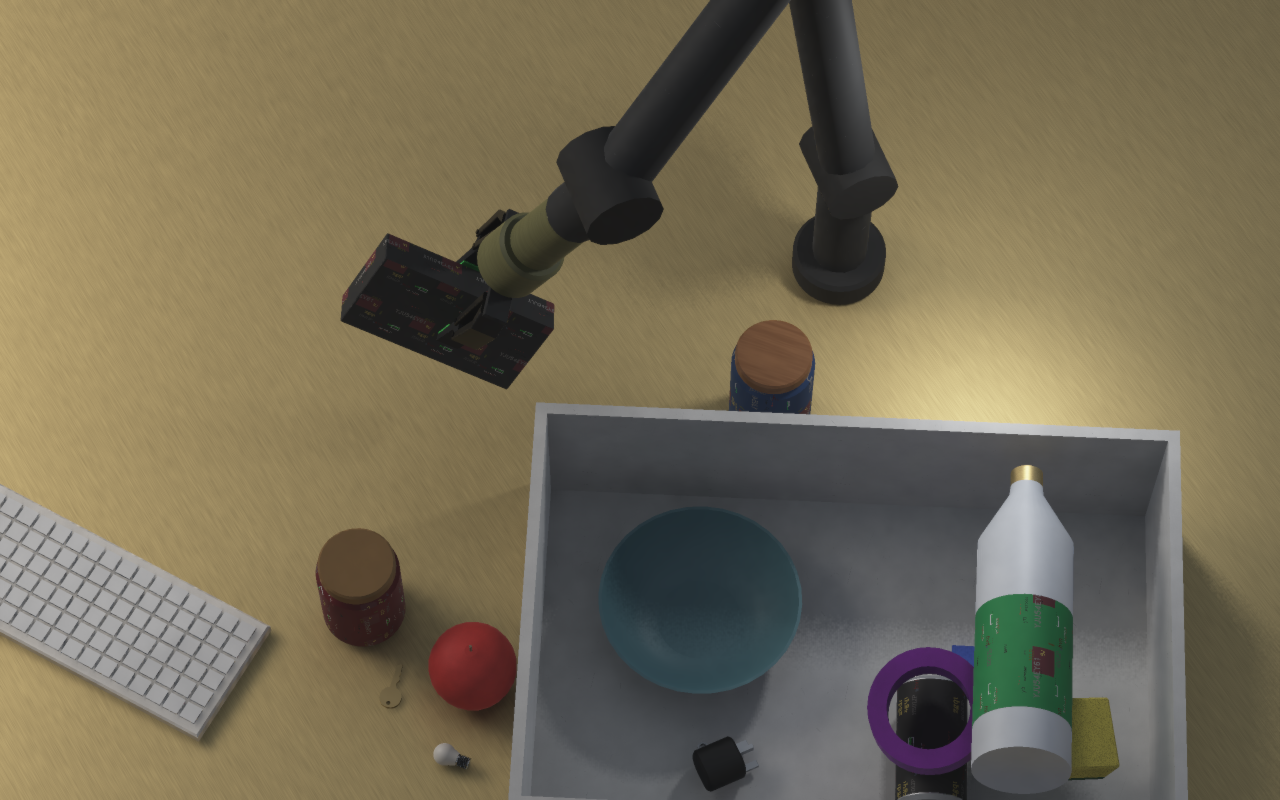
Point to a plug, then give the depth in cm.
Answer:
[722,762], 327.3 cm

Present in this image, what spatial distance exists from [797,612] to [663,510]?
0.188 m

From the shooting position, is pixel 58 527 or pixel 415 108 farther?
pixel 415 108

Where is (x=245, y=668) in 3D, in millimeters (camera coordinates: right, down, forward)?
(-375, 255, 3353)

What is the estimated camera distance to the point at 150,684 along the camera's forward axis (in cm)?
333.4

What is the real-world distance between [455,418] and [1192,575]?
73.4 cm

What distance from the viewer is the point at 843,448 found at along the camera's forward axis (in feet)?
10.912

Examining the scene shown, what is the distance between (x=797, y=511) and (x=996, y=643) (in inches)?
13.72

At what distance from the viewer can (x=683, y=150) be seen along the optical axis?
11.860 ft

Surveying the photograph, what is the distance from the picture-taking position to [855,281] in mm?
3507

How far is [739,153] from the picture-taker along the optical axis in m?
3.613

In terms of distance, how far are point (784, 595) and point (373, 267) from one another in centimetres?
49.9

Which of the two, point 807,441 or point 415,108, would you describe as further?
point 415,108

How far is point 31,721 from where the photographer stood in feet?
10.939

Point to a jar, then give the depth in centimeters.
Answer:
(772,370), 333.4 centimeters

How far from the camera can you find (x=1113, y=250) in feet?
11.688

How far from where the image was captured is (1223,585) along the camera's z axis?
3397 mm

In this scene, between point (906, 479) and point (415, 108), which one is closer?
point (906, 479)

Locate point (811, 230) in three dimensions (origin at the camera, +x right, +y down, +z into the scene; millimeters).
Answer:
(172, -170, 3533)
